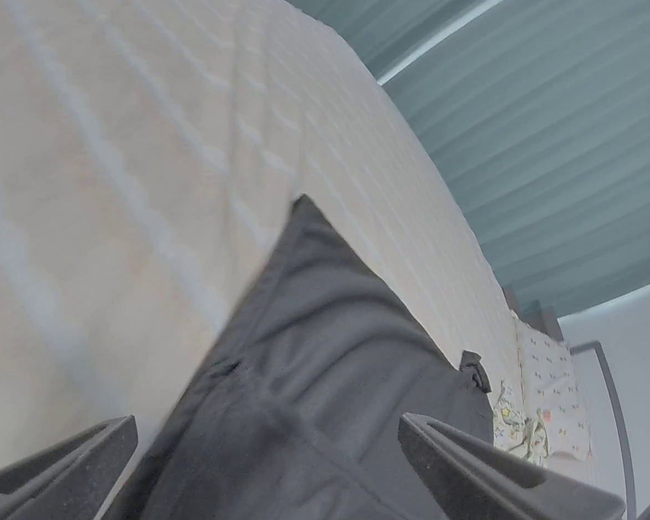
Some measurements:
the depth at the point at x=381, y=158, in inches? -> 22.6 in
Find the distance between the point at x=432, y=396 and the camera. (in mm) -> 336 mm
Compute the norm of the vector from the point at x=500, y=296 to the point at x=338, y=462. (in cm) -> 139.5 cm
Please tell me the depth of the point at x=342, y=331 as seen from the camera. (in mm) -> 236 mm
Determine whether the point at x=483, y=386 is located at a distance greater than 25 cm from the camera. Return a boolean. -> true
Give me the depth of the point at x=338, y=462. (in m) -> 0.169 m
